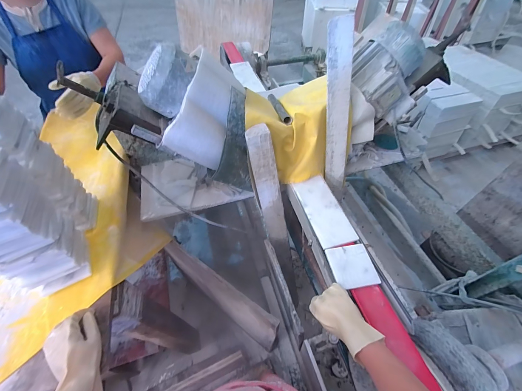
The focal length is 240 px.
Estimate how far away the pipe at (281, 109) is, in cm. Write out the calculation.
Edges: (269, 94), (290, 124)
Real size ≈ 12.2 cm
Size in pixels = √((290 − 269)² + (124 − 94)²) = 37 px
Depth = focal length × real size ÷ size in pixels = 240 × 12.2 ÷ 37 = 79.1 cm
